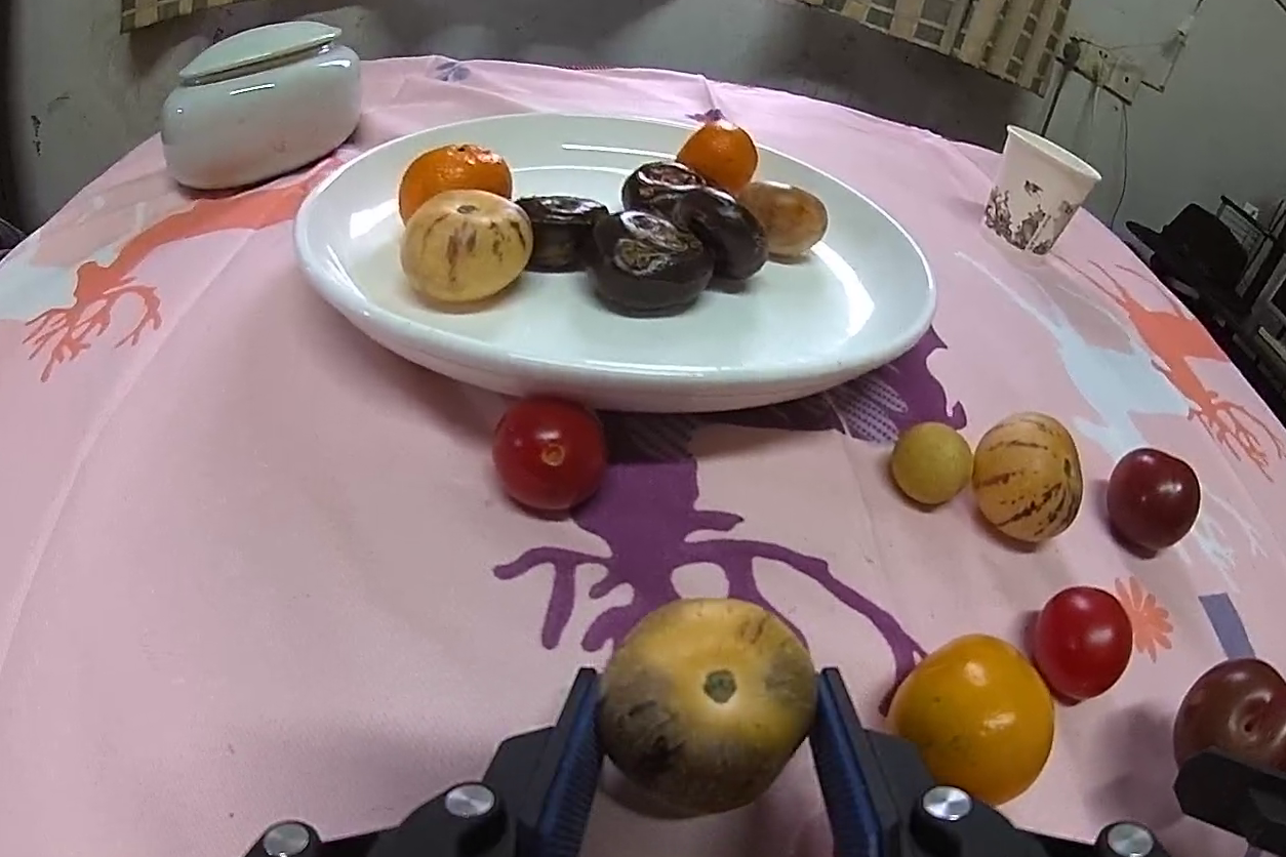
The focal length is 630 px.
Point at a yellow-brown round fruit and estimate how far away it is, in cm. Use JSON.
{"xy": [707, 719], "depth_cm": 10.0}
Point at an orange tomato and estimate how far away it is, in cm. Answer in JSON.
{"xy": [973, 719], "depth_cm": 11.3}
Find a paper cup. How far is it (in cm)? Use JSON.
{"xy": [1045, 191], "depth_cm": 32.2}
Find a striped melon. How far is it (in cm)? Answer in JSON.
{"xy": [1027, 478], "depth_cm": 17.2}
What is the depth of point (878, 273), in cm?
25.1
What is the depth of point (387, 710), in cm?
11.7
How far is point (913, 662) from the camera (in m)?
0.15
